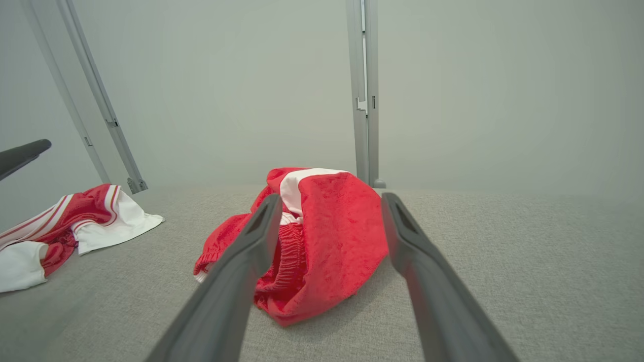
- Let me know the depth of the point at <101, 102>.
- 964 mm.
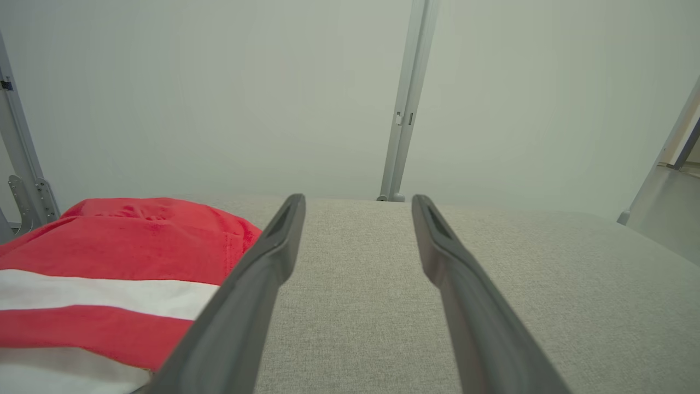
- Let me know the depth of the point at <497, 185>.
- 909 mm.
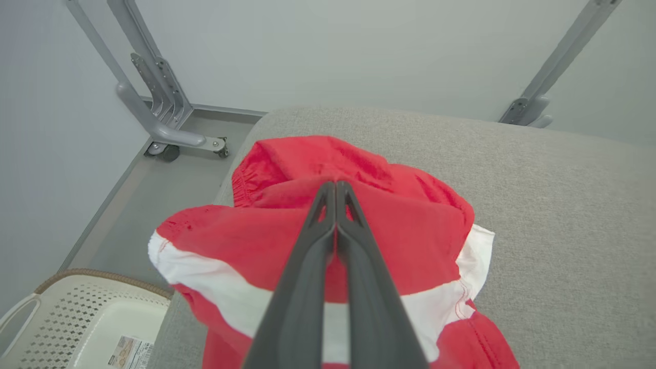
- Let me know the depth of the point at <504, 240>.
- 265 mm.
